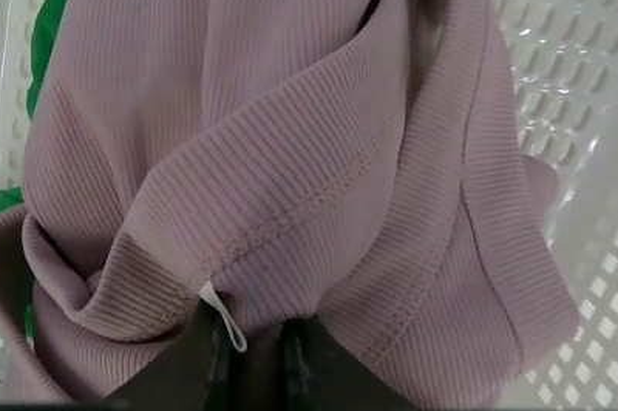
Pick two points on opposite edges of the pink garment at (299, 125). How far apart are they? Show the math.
Physical size ~ 12.2 cm
Edges: (33, 125), (515, 125)
Apparent size = 515 - 33 = 482 px
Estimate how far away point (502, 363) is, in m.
0.155
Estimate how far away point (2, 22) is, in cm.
28.3
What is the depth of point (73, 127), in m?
0.147
